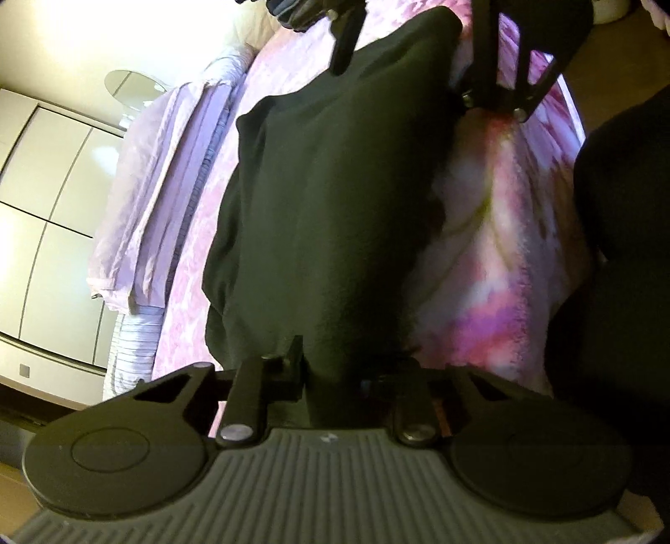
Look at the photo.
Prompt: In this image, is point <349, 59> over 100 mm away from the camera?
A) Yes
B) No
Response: A) Yes

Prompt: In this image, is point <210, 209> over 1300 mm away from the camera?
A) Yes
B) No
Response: B) No

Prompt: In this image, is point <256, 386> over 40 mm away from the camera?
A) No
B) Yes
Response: B) Yes

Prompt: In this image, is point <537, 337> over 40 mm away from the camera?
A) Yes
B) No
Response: A) Yes

